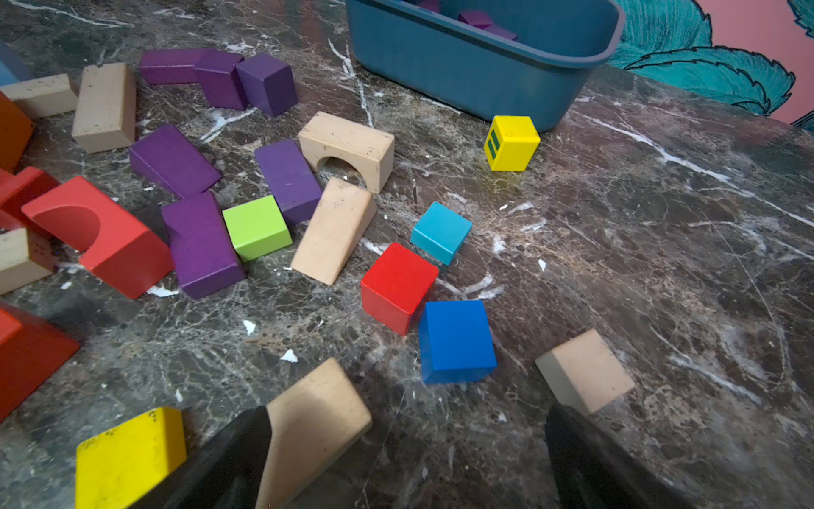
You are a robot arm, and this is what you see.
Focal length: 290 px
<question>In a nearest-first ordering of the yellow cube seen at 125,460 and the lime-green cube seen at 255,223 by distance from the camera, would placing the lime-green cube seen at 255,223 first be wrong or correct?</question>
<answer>Wrong.</answer>
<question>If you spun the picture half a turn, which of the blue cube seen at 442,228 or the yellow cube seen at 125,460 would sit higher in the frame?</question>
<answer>The yellow cube.</answer>
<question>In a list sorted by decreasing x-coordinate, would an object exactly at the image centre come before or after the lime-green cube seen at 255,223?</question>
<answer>Before.</answer>
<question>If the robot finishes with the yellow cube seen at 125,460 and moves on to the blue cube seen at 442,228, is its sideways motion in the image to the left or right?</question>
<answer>Right.</answer>
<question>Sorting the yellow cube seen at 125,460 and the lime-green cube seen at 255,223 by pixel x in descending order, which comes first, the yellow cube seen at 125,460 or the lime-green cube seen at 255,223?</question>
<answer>The lime-green cube.</answer>
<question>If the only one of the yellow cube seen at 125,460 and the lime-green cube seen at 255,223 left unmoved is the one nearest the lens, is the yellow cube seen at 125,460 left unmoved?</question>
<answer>Yes.</answer>
